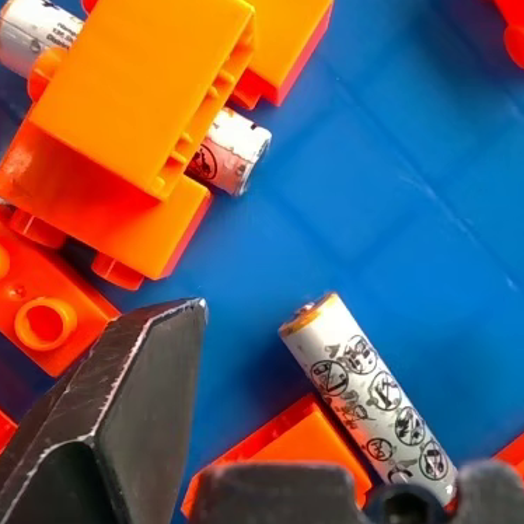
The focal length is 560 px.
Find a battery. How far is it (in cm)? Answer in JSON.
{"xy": [325, 339], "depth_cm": 10.8}
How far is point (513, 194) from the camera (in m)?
0.12
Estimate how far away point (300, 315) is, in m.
0.11
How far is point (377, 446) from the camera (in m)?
0.11
